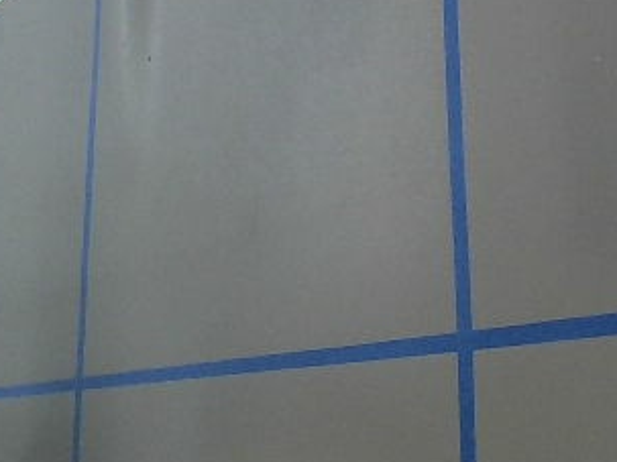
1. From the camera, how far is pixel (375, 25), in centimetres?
about 55.9 cm
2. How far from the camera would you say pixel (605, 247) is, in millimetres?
about 418 mm
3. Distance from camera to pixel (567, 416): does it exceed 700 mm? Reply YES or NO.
NO
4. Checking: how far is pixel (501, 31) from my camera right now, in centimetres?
about 48.4 cm
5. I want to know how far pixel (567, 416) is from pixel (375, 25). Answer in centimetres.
about 26.1 cm
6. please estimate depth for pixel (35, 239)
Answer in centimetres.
about 86.7 cm
